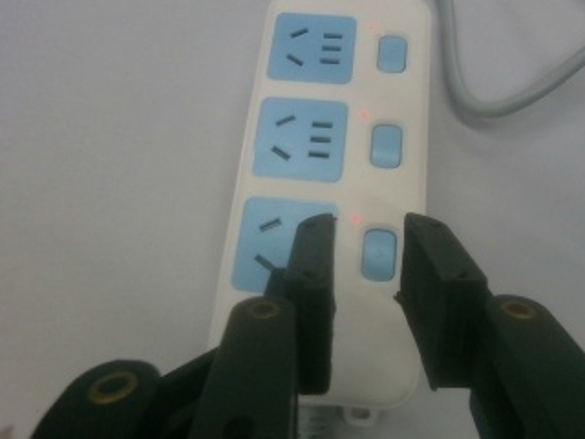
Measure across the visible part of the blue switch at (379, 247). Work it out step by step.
Physical size ≈ 1.8 cm
Edges: (379, 229), (379, 280)
Size in pixels = 280 - 229 = 51 px
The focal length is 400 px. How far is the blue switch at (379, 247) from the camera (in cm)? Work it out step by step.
Distance = focal length × physical size / size in pixels = 400 × 1.8 / 51 = 14.1 cm
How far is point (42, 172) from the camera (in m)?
0.18
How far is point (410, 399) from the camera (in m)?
0.15
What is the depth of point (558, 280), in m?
0.16
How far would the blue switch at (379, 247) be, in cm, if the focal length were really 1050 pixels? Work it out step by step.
Distance = focal length × physical size / size in pixels = 1050 × 1.8 / 51 = 37.1 cm
